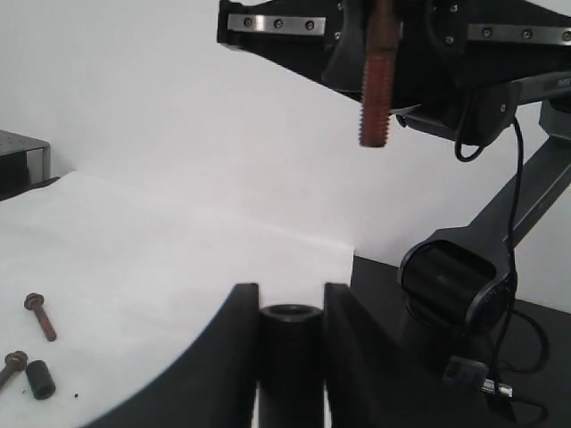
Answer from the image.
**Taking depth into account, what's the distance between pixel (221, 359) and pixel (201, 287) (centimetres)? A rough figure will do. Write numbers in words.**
Fifty-three centimetres.

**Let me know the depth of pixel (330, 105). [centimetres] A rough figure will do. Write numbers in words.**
Seventy-five centimetres.

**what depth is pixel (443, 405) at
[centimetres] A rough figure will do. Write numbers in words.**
Six centimetres.

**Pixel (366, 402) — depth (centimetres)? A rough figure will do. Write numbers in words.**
Seven centimetres.

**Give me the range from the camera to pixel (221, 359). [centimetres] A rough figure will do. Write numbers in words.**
Eight centimetres.

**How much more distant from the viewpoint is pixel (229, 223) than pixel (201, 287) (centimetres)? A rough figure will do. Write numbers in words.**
Twenty-three centimetres.

